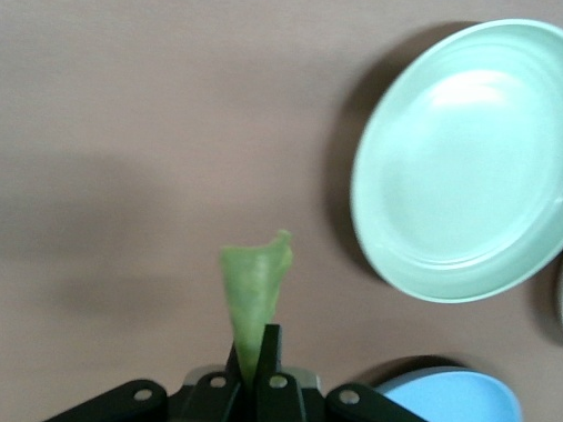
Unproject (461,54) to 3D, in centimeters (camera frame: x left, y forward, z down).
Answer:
(-10.7, 25.1, -9.3)

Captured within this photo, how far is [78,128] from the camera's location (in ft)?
0.786

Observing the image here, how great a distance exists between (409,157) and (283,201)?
0.087 metres

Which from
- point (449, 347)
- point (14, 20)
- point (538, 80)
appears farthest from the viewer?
point (449, 347)

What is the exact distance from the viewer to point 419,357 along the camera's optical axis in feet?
1.166

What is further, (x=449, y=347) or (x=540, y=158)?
(x=449, y=347)

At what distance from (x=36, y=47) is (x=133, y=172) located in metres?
0.082

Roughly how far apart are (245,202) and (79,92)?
11.4 centimetres

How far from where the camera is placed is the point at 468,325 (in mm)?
354

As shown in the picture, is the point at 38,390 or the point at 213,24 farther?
the point at 38,390

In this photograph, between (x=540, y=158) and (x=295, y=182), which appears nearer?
(x=295, y=182)

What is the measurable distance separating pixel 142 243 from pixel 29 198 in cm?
6.9

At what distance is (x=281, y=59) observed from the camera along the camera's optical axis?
0.248 m

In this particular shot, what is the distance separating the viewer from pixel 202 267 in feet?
0.939

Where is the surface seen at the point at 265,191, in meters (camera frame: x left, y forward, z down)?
(0.010, 0.276, -0.013)

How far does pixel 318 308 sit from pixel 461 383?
0.152 m

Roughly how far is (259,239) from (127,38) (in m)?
0.143

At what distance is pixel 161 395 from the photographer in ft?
0.368

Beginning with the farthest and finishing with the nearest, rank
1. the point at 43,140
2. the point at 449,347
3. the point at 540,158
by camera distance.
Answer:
the point at 449,347, the point at 540,158, the point at 43,140

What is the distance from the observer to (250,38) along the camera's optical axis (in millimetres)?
240

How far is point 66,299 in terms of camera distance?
0.276m

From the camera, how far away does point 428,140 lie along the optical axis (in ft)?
0.915

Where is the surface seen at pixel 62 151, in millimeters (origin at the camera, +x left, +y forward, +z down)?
(124, 243, -34)
